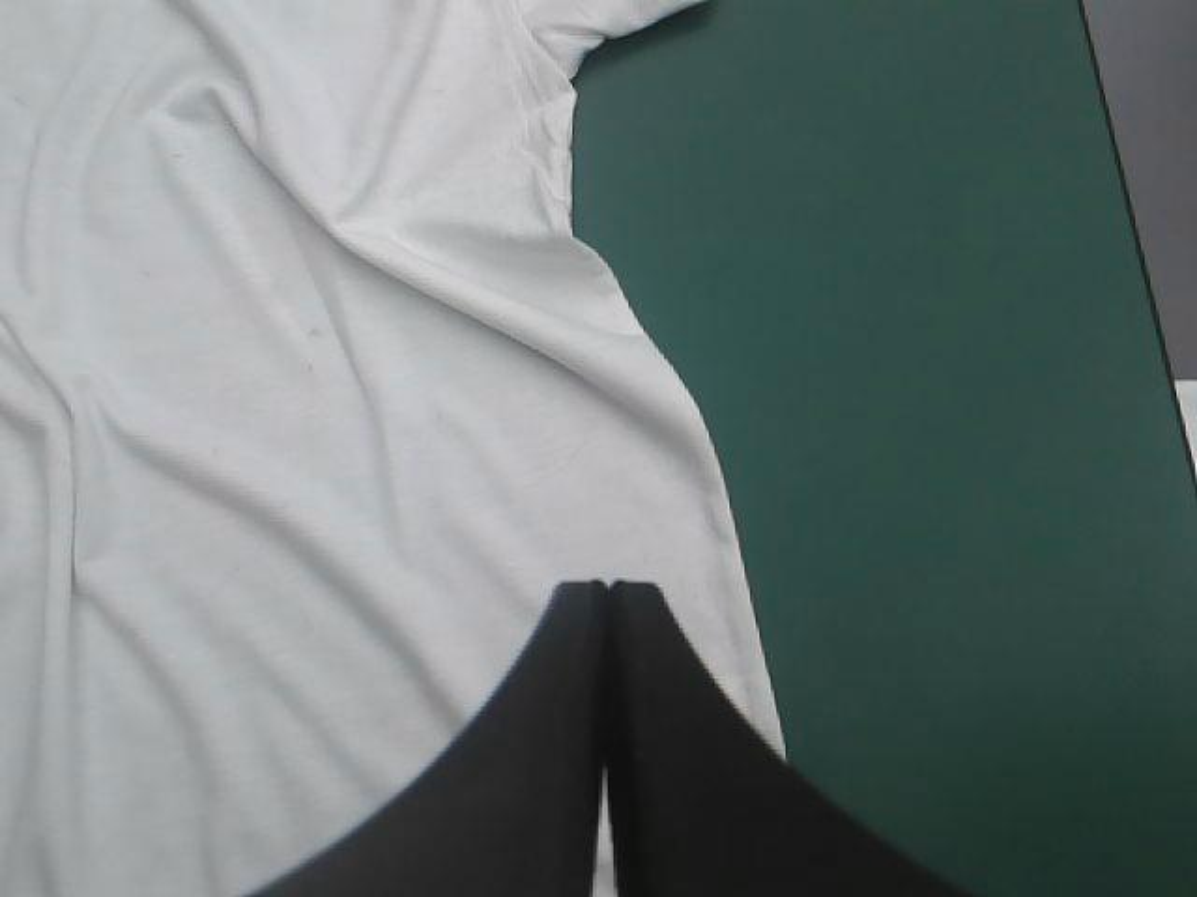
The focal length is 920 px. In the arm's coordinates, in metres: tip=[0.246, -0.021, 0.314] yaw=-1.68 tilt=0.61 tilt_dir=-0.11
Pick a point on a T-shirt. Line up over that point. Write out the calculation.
T-shirt: at (283, 469)
Going straight down, the gripper lands at: (595, 641)
Offset right in the picture ≈ -0.122 m
Offset up in the picture ≈ 0.063 m
Picture right, in the arm's axes = (cos(yaw), sin(yaw)) = (cos(-1.68), sin(-1.68)) = (-0.109, -0.994)
Picture up, in the arm's axes = (-sin(yaw), cos(yaw)) = (0.994, -0.109)
Move = offset right × picture right + offset up × picture up = -0.122 × (-0.109, -0.994) + 0.063 × (0.994, -0.109) = (0.076, 0.114) m
Target = tip + move = (0.246, -0.021) + (0.076, 0.114) = (0.322, 0.093) m
Length of the move = √(0.076² + 0.114²) = 0.137 m
Lined up already (within 0.02 m)? 0.137 ≥ 0.02, so no
